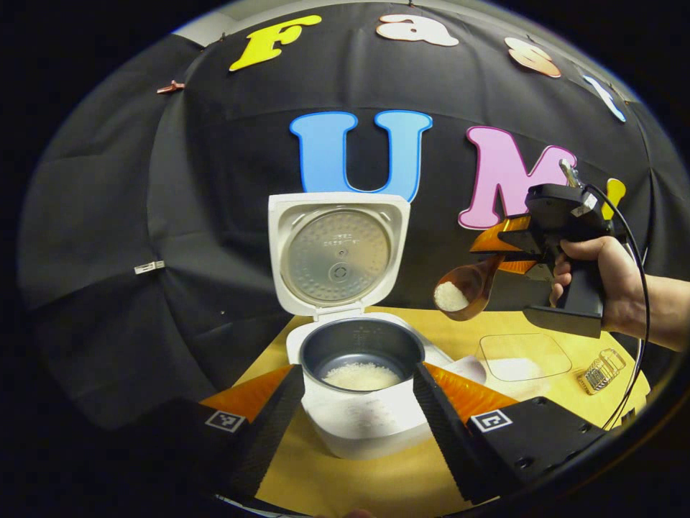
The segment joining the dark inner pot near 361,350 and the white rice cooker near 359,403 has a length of 11 in.
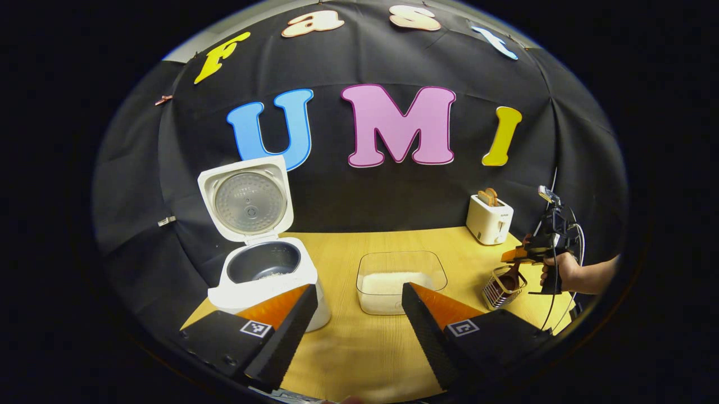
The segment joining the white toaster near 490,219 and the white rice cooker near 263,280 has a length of 27 in.
